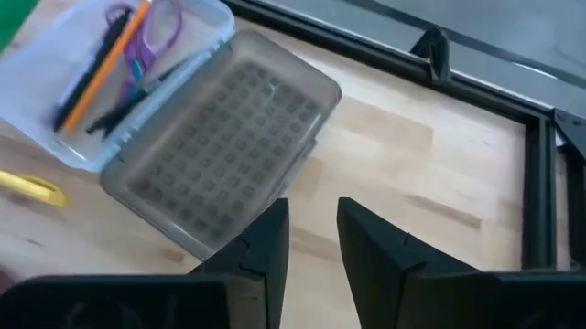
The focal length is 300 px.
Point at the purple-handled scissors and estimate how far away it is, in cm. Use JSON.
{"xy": [143, 51], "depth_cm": 31.6}
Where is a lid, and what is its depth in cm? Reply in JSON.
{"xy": [202, 165], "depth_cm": 29.4}
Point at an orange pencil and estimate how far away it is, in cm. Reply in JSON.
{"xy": [129, 32], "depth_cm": 30.9}
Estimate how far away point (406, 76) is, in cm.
36.4
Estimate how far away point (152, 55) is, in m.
0.319
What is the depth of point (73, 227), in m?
0.268
